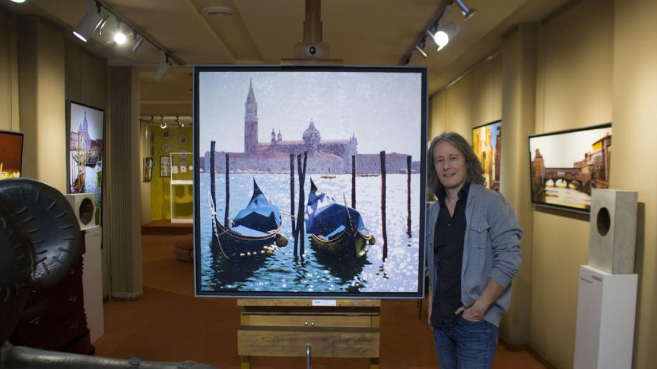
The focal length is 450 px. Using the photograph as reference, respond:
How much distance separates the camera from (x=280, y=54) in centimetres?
503

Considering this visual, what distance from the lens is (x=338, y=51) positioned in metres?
4.91

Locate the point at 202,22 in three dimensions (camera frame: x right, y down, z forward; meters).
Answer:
(-1.13, -1.45, 4.00)

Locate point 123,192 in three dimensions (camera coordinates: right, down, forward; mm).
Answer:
(-2479, 101, 5439)

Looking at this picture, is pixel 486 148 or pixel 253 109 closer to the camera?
pixel 253 109

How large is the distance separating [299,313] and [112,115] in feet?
14.0

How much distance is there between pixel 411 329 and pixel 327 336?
274cm

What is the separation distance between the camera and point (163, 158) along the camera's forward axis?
496 inches

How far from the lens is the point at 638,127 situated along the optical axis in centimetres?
247

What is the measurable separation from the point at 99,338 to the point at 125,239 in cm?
140

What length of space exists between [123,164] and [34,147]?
1.58 metres

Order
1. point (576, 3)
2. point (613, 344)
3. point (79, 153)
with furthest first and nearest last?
1. point (79, 153)
2. point (576, 3)
3. point (613, 344)

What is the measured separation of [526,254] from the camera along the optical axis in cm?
397

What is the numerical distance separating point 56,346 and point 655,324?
4.00 meters

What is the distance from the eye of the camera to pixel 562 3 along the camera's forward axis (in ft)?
11.2

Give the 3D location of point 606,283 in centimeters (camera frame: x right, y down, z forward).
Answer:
(156, 56, 251)

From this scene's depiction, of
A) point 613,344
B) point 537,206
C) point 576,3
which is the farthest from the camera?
point 537,206

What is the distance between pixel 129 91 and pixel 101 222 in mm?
1594

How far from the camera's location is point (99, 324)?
4336mm

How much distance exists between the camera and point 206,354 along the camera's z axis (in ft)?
13.0

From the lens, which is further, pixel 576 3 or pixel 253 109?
pixel 576 3

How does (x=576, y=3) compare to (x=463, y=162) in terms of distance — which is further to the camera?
(x=576, y=3)

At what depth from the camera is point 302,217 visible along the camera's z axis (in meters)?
2.11
